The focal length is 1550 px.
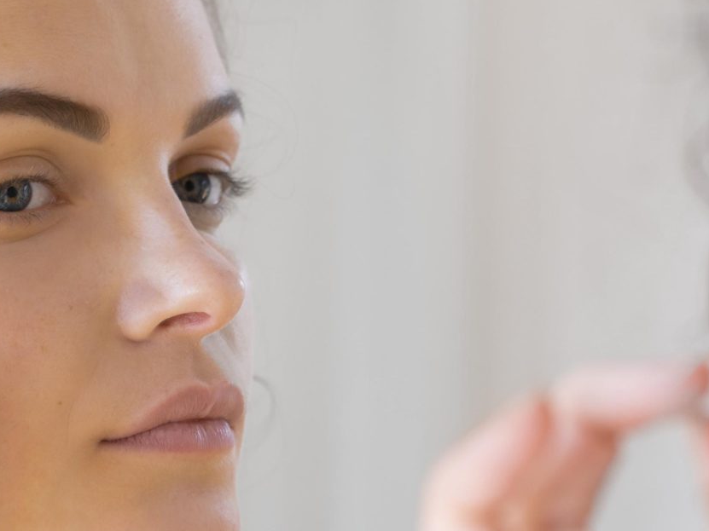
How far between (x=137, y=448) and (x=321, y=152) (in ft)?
0.45

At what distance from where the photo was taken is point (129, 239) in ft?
1.31

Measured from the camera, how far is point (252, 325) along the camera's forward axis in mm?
434

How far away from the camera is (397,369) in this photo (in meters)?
0.50

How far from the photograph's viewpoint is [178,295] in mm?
392

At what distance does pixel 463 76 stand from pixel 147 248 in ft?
0.42

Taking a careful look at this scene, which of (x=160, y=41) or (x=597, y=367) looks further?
(x=160, y=41)

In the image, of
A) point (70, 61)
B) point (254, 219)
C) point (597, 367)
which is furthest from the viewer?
point (254, 219)

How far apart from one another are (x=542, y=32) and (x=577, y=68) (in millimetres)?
16

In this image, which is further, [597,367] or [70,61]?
[70,61]

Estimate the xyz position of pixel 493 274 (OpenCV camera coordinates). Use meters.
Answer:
(0.05, 0.00, 0.50)

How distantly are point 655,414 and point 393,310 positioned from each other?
0.21 meters

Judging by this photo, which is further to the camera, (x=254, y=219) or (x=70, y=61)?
(x=254, y=219)

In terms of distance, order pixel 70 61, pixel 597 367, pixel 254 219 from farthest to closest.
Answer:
pixel 254 219, pixel 70 61, pixel 597 367

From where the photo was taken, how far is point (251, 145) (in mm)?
461

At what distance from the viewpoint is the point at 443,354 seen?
0.49 m

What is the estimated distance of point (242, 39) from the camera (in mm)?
491

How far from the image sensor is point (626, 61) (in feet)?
1.48

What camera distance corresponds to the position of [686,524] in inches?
15.8

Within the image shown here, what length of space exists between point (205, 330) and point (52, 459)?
51mm

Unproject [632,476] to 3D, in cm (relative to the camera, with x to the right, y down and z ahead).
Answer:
(7, 6, 41)

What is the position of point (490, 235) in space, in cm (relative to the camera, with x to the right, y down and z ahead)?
(4, -1, 48)

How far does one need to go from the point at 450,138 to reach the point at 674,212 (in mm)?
87
